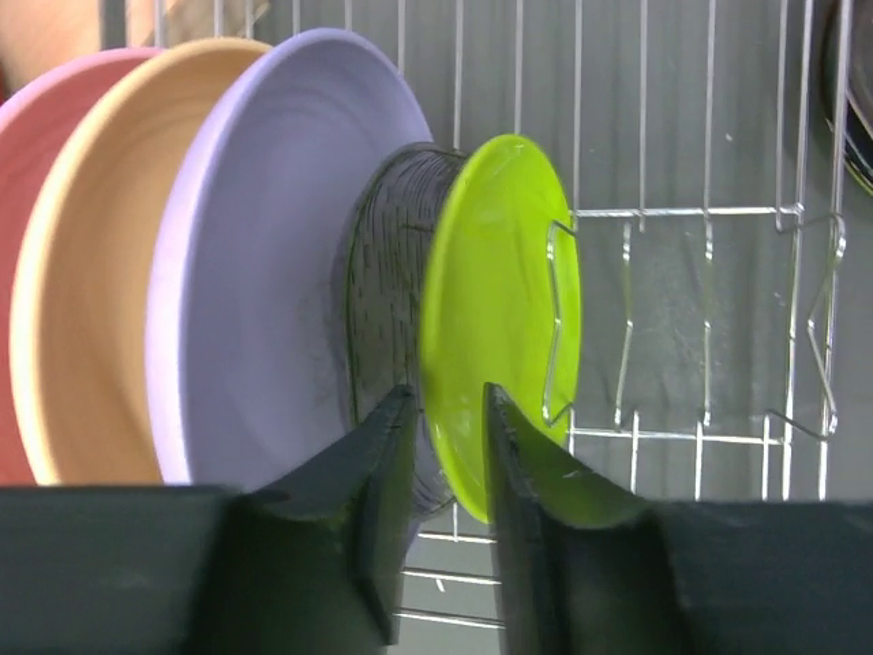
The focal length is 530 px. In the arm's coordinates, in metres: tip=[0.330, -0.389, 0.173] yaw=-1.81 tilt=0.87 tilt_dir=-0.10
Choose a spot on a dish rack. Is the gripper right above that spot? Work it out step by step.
Dish rack: pixel (709, 210)
Where the gripper would land: (451, 393)
Offset right in the image: about 0.112 m
Offset up in the image: about 0.077 m
Image right, in the arm's axes = (cos(yaw), sin(yaw)) = (cos(-1.81), sin(-1.81)) = (-0.237, -0.972)
Image up, in the arm's axes = (-sin(yaw), cos(yaw)) = (0.972, -0.237)
Move = offset right * image right + offset up * image up = 0.112 * (-0.237, -0.972) + 0.077 * (0.972, -0.237) = (0.048, -0.127) m
Target = tip + move = (0.330, -0.389) + (0.048, -0.127) = (0.378, -0.516) m
Distance to move = sqrt(0.048^2 + (-0.127)^2) = 0.136 m
Lined up (within 0.02 m)? 0.136 >= 0.02, so no
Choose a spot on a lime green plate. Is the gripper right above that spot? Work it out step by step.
Lime green plate: pixel (498, 302)
Where the gripper would land: (451, 393)
Offset right in the image: about 0.012 m
Offset up in the image: about 0.028 m
Image right, in the arm's axes = (cos(yaw), sin(yaw)) = (cos(-1.81), sin(-1.81)) = (-0.237, -0.972)
Image up, in the arm's axes = (-sin(yaw), cos(yaw)) = (0.972, -0.237)
Move = offset right * image right + offset up * image up = 0.012 * (-0.237, -0.972) + 0.028 * (0.972, -0.237) = (0.024, -0.018) m
Target = tip + move = (0.330, -0.389) + (0.024, -0.018) = (0.354, -0.407) m
Distance to move = sqrt(0.024^2 + (-0.018)^2) = 0.030 m
Lined up (within 0.02 m)? 0.030 >= 0.02, so no
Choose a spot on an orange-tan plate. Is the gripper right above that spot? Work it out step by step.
Orange-tan plate: pixel (111, 273)
Where the gripper would land: (451, 393)
Offset right in the image: about -0.079 m
Offset up in the image: about 0.033 m
Image right, in the arm's axes = (cos(yaw), sin(yaw)) = (cos(-1.81), sin(-1.81)) = (-0.237, -0.972)
Image up, in the arm's axes = (-sin(yaw), cos(yaw)) = (0.972, -0.237)
Move = offset right * image right + offset up * image up = -0.079 * (-0.237, -0.972) + 0.033 * (0.972, -0.237) = (0.051, 0.069) m
Target = tip + move = (0.330, -0.389) + (0.051, 0.069) = (0.381, -0.320) m
Distance to move = sqrt(0.051^2 + 0.069^2) = 0.086 m
Lined up (within 0.02 m)? 0.086 >= 0.02, so no
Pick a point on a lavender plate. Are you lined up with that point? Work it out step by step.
Lavender plate: pixel (274, 261)
Where the gripper would land: (451, 393)
Offset right in the image: about -0.043 m
Offset up in the image: about 0.038 m
Image right, in the arm's axes = (cos(yaw), sin(yaw)) = (cos(-1.81), sin(-1.81)) = (-0.237, -0.972)
Image up, in the arm's axes = (-sin(yaw), cos(yaw)) = (0.972, -0.237)
Move = offset right * image right + offset up * image up = -0.043 * (-0.237, -0.972) + 0.038 * (0.972, -0.237) = (0.047, 0.033) m
Target = tip + move = (0.330, -0.389) + (0.047, 0.033) = (0.377, -0.356) m
Distance to move = sqrt(0.047^2 + 0.033^2) = 0.057 m
Lined up (within 0.02 m)? 0.057 >= 0.02, so no
